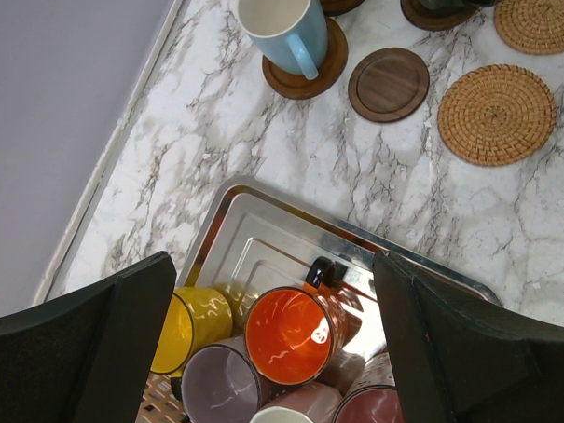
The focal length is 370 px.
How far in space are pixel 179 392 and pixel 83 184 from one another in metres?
0.366

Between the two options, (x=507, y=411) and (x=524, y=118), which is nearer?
(x=507, y=411)

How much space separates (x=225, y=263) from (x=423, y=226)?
0.241m

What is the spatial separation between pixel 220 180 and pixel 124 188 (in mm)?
165

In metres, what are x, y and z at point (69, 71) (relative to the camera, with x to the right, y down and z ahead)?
(-0.281, -0.185, 0.485)

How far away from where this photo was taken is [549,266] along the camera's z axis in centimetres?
33.6

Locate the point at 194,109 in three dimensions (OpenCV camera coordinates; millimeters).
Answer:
(-123, -143, 516)

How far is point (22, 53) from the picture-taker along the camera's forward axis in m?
0.433

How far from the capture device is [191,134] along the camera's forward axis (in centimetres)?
51.2

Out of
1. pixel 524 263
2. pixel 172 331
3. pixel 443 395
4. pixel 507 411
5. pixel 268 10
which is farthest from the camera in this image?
pixel 172 331

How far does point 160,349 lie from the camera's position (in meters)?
0.420

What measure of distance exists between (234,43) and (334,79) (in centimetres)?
16.3

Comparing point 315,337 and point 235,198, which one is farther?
point 235,198

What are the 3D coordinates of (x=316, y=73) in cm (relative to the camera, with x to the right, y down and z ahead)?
(3.5, -13.8, 36.5)

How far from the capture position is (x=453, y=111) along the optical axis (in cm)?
38.3

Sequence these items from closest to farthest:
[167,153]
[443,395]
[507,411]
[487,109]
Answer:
[507,411] < [443,395] < [487,109] < [167,153]

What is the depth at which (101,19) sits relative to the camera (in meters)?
0.492

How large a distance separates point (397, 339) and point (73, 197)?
0.581m

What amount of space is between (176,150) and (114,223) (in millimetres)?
146

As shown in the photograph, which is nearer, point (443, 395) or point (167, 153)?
point (443, 395)

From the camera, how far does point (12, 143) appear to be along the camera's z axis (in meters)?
0.465

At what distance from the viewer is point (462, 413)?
2.92 inches

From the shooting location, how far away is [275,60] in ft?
1.322
